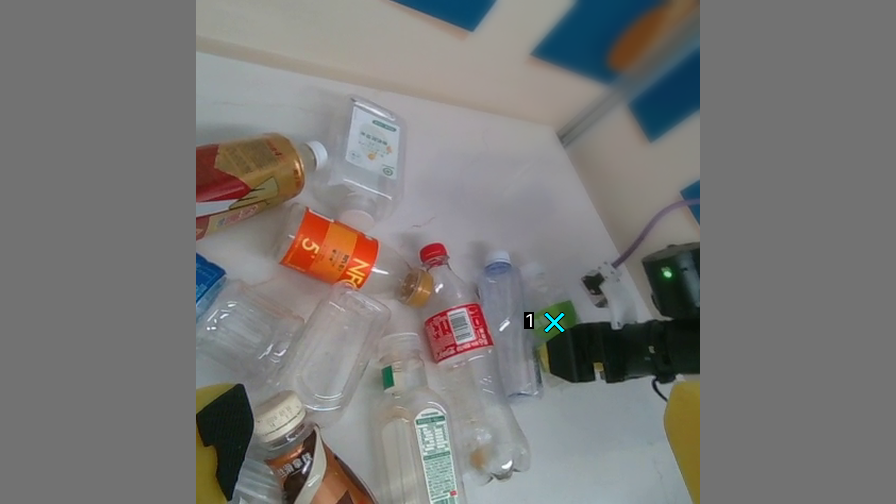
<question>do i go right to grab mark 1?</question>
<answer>Yes.</answer>
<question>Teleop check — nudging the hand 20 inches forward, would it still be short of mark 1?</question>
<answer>No.</answer>
